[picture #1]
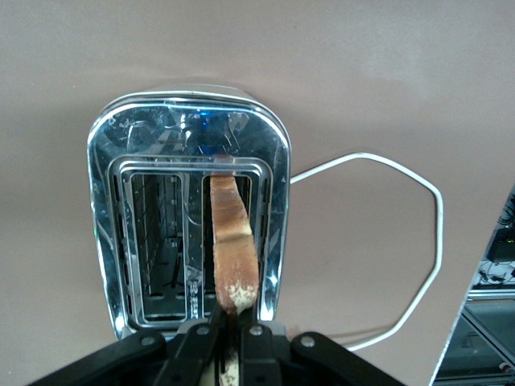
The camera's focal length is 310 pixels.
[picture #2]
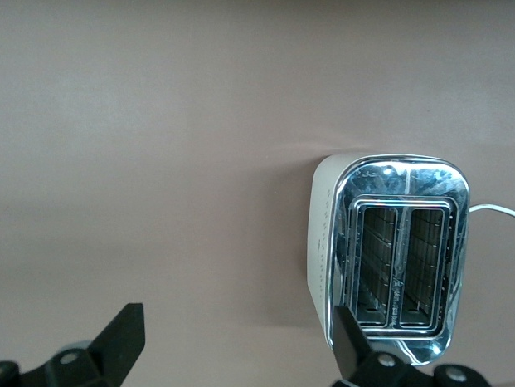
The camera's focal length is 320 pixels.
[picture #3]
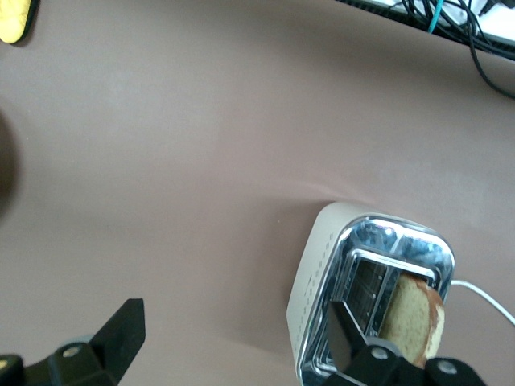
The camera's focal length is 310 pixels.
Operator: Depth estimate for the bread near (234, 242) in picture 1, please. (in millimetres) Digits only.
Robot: 143
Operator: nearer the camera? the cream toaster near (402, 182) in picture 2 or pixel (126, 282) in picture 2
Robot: cream toaster near (402, 182) in picture 2
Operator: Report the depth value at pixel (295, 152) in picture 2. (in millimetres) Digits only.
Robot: 515
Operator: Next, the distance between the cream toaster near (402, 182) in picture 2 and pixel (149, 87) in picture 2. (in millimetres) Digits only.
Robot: 394
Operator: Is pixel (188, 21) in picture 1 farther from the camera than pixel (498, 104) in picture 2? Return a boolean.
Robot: False
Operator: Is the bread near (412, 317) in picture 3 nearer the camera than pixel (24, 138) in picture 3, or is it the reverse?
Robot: bread near (412, 317) in picture 3
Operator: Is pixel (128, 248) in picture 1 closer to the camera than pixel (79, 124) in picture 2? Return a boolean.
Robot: True
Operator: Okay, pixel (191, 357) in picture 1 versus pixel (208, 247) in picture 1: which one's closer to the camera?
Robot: pixel (191, 357) in picture 1
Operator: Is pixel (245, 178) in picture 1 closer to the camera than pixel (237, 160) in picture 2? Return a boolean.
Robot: True
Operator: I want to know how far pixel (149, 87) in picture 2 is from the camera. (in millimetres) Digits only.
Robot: 504
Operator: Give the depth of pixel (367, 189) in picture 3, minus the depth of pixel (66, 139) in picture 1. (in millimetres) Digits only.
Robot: 168
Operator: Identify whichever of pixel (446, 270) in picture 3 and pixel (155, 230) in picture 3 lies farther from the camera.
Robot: pixel (155, 230) in picture 3
